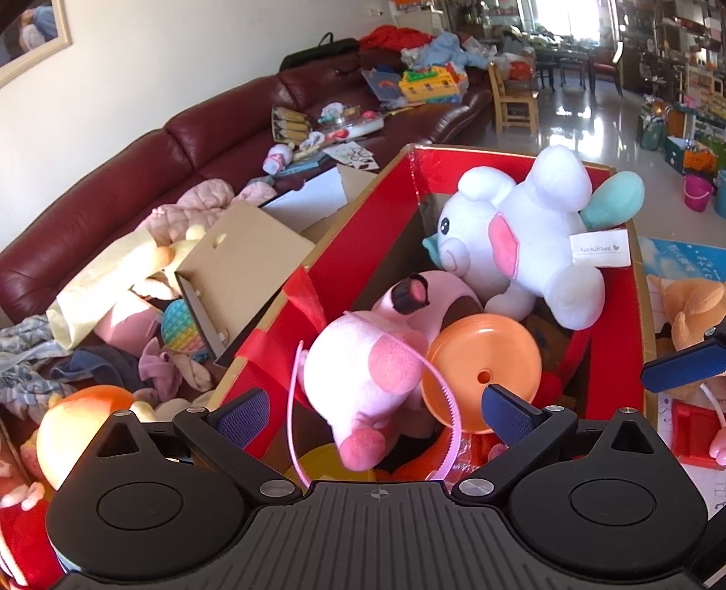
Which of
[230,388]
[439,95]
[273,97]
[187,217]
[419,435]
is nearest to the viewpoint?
[230,388]

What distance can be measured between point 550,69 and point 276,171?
4342 mm

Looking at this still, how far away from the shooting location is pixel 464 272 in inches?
13.65

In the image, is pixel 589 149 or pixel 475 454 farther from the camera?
pixel 589 149

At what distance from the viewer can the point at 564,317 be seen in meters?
0.233

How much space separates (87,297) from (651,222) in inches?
86.38

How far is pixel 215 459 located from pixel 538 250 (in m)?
0.268

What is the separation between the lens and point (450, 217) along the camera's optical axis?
0.349 m

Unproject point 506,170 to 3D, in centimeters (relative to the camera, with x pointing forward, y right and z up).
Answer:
(36.6, 15.6, 16.7)

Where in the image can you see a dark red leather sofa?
(218,132)

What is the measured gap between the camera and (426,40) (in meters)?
2.085

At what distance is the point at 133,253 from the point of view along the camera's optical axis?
1.987 feet

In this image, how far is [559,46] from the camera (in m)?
3.051

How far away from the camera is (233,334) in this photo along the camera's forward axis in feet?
1.715

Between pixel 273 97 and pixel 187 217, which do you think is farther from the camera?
pixel 273 97

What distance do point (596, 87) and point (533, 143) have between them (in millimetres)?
2798

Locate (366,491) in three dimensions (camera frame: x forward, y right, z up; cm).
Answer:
(5.4, -0.2, -3.3)

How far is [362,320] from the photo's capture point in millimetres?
246
